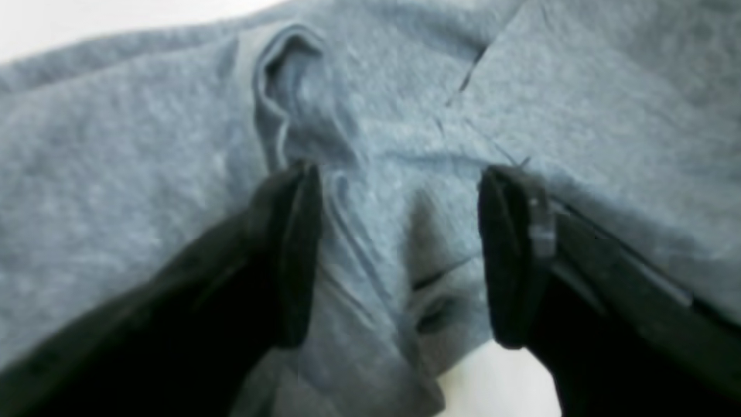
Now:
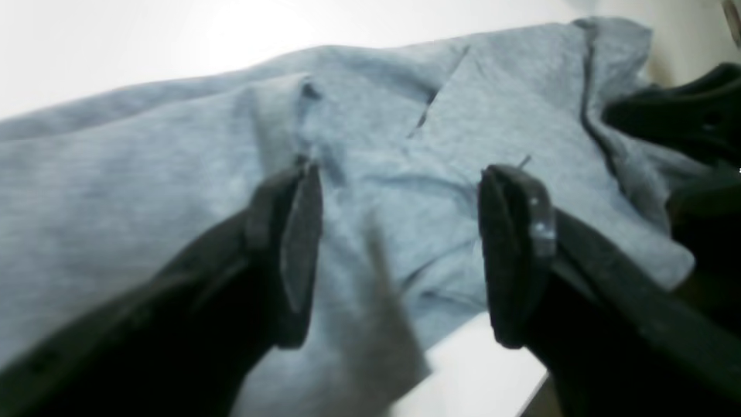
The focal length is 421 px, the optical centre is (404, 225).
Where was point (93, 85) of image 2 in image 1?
[25, 47]
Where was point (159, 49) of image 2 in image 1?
out of view
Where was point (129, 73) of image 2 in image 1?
[69, 31]
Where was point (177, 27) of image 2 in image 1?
out of view
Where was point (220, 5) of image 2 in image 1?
out of view
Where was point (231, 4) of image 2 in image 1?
out of view
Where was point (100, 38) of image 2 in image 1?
out of view
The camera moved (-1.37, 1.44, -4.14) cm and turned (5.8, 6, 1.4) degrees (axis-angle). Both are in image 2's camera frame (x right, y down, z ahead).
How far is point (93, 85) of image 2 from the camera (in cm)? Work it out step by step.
Match in image 1: (25, 47)
Lens distortion: small
Without the rotation = (25, 47) rotated by (-5.8, -6, -1.4) degrees = (-50, 90)
Parallax in x = -50 - 93 = -143 px
Pixels from centre = -50 - 404 = -454 px
Depth = (focal length * move right - pixels from centre * move ahead) / parallax = (421 * (-1.37) - (-454) * (-4.14)) / (-143) = (-576.77 - 1879.56) / (-143) = -2456.33 / (-143) = 17.2 cm
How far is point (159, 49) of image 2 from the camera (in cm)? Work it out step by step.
Match in image 1: out of view, so can't triangulate
Depth ≈ 18.1 cm
